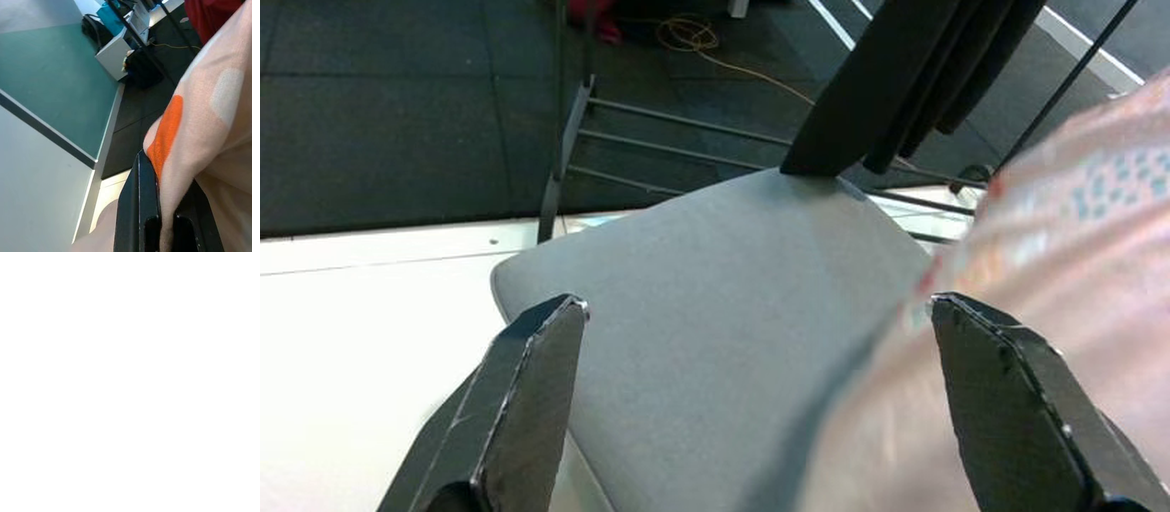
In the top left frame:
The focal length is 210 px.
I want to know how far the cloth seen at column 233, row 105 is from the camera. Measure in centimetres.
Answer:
6.0 centimetres.
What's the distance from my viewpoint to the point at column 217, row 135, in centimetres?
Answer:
5.9 centimetres.
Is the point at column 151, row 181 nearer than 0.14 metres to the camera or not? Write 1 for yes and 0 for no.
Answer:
1
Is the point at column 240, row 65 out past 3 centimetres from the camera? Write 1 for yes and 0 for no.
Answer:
1
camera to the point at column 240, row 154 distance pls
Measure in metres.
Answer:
0.082 metres.
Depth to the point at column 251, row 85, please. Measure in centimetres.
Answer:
6.4 centimetres.
